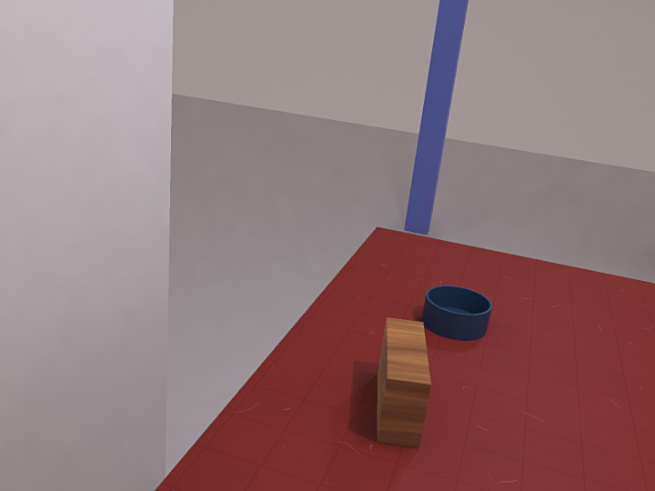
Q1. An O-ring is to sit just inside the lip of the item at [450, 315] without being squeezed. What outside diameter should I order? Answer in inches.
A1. Approx. 2.6 inches.

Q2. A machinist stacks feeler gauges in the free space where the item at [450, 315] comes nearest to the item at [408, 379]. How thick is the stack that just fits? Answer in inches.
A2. Approx. 3.7 inches.

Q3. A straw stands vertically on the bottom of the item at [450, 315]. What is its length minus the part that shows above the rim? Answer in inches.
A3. Approx. 1.0 inches.

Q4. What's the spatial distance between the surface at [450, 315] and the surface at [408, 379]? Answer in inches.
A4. Approx. 7.6 inches.

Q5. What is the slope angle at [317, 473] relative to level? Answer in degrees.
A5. Approx. 0 degrees.

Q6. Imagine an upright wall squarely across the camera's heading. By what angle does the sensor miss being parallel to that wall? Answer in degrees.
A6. Approx. 21 degrees.

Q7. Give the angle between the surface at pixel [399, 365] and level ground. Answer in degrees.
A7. Approx. 0 degrees.

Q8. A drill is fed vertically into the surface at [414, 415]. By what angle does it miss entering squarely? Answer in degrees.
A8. Approx. 90 degrees.

